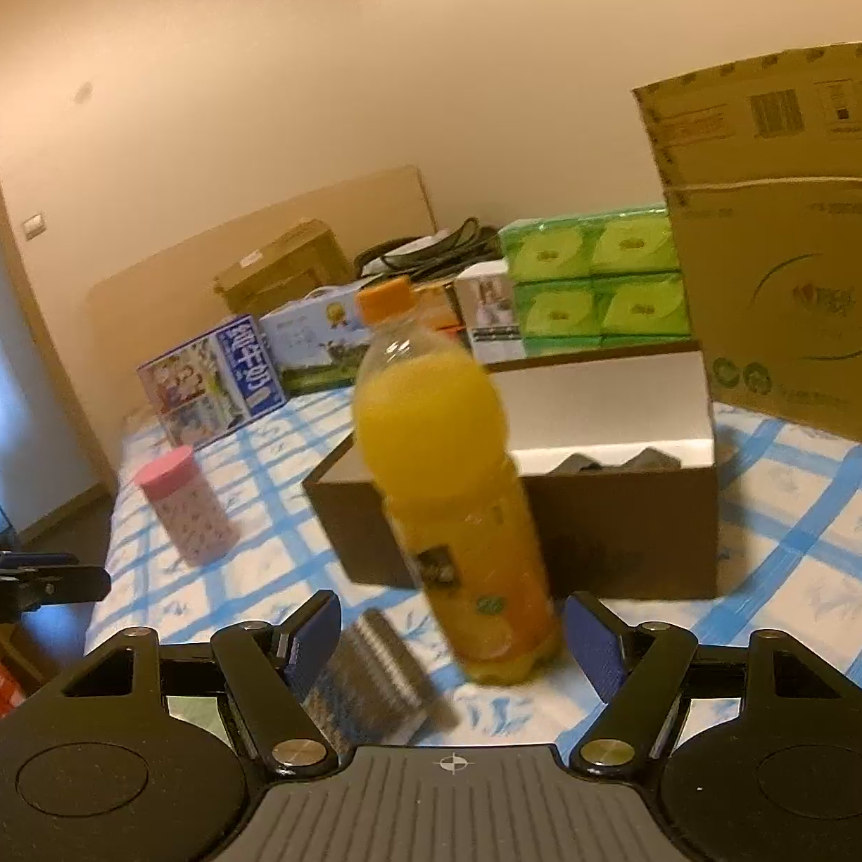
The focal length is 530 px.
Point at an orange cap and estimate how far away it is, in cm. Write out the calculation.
Position in the image: (393, 298)
Edge pixels: (358, 310), (411, 290)
Size in pixels = √((411 - 358)² + (310 - 290)²) = 57 px
Actual size ≈ 3.0 cm
Depth = focal length · actual size / size in pixels = 530 · 3.0 / 57 = 27.9 cm
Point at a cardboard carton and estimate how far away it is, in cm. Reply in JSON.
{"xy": [834, 183], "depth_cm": 32.0}
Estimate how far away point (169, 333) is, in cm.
158.8
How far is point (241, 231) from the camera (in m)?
1.611
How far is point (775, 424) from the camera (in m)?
0.498
